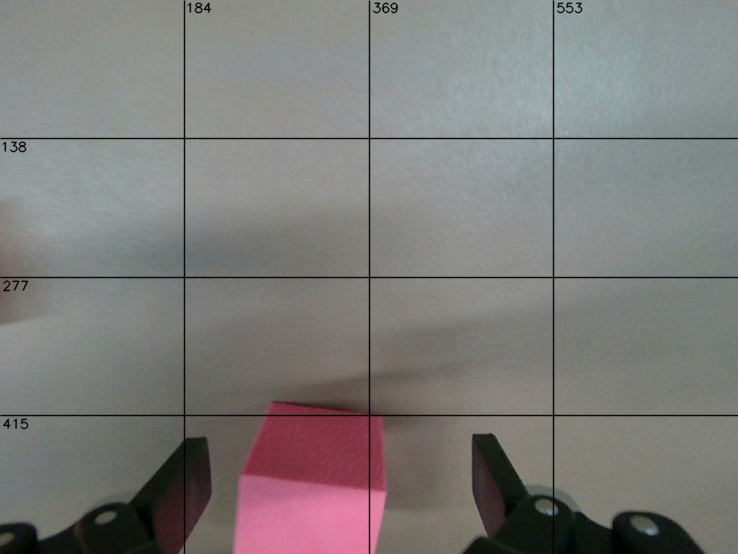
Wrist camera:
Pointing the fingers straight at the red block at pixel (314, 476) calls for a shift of 1.3 cm left and 2.6 cm down.
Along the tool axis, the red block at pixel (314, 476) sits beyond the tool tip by 2.0 cm.
